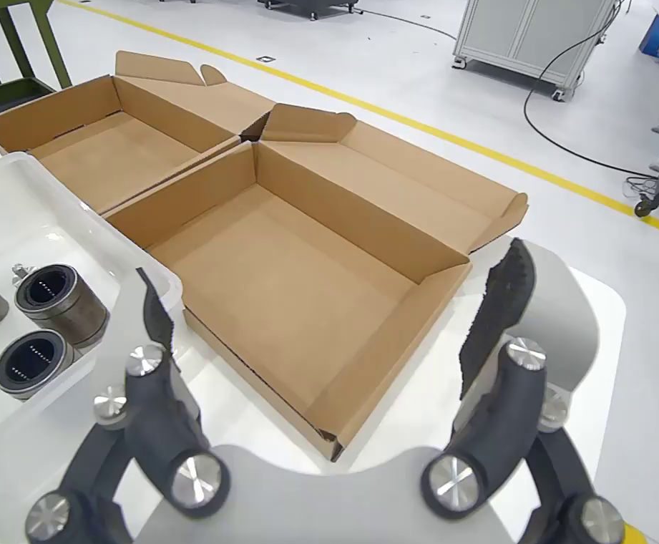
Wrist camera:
Input: please estimate depth for point (575, 228)
Roughly is fine. Say it as you would aloud.
Output: One hundred forty-three centimetres
Input: I need to know which of the bearings at (34, 363) and point (383, 104) is farther from the camera.
Output: Point (383, 104)
Input: Say the depth of point (544, 255). Roughly is fine. Say it as you would aloud.
Output: Nine centimetres
Input: which is nearer, point (162, 286) or point (253, 86)
Output: Point (162, 286)
Input: From the camera, how far is point (358, 389)? Roughly is fine. Say it as you would aloud.
Output: Twenty-eight centimetres
Input: Length of the straight line joining the bearings at (34, 363) and point (575, 228)? Roughly is fine. Say it as you would aloud.
Output: One hundred seventy-seven centimetres
Input: how far between point (383, 104) and point (253, 86)
Roughly is fine. Say it as you would aloud.
Output: Eighty-four centimetres
Input: So how far away from us is point (46, 88) in this picture? Roughly is fine. Say it as you would aloud.
Output: Ninety-nine centimetres
